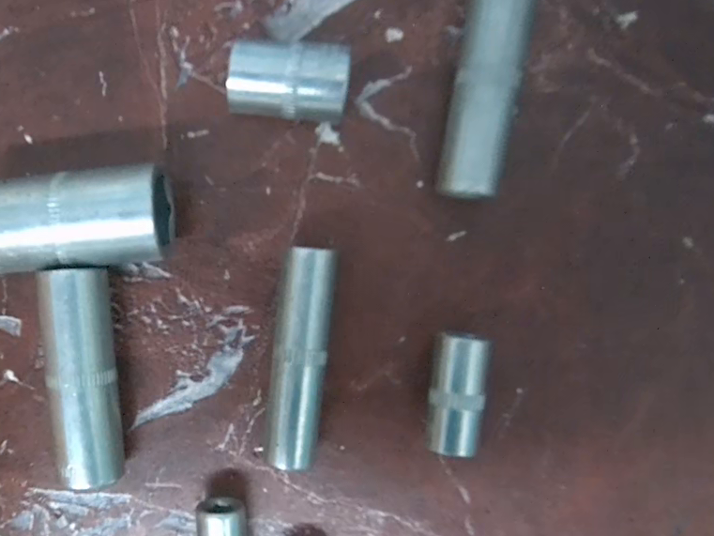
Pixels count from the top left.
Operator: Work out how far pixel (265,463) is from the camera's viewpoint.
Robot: roughly 0.150 meters
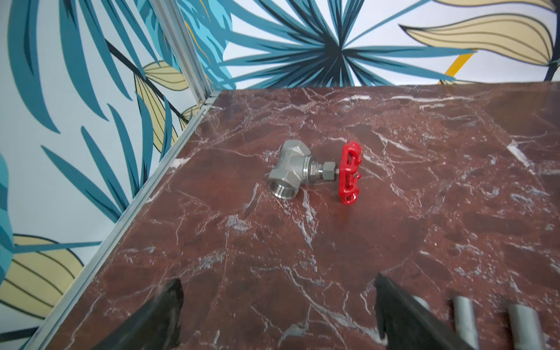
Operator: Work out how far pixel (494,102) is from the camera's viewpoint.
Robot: roughly 0.301 meters
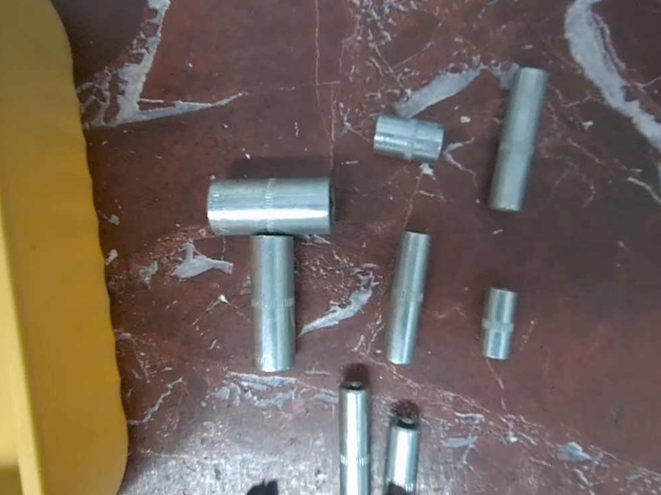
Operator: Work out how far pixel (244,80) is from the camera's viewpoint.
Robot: roughly 0.184 meters
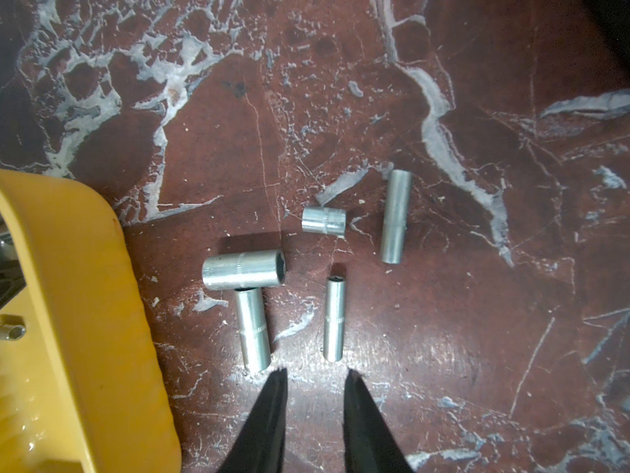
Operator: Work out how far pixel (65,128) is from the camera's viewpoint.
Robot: roughly 0.179 meters
